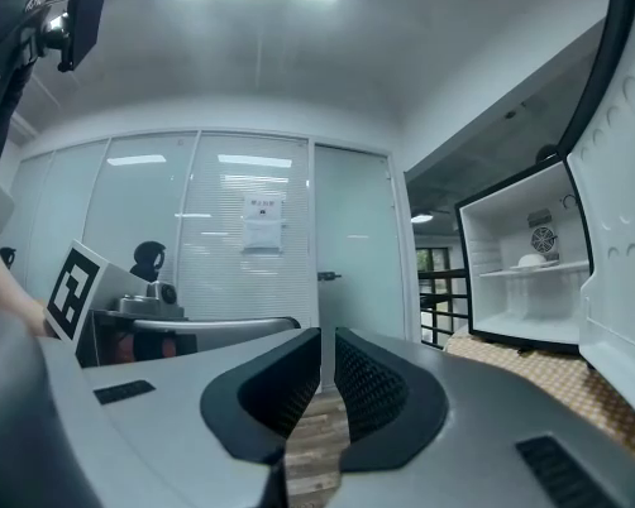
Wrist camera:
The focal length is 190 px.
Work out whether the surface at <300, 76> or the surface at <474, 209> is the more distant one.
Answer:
The surface at <300, 76>
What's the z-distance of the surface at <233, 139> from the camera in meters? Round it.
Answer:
Approximately 1.6 m
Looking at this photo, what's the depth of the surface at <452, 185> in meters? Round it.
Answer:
Approximately 2.9 m
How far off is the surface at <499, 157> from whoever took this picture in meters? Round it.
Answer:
Approximately 2.0 m
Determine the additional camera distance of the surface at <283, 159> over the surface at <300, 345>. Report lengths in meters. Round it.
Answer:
Approximately 1.6 m
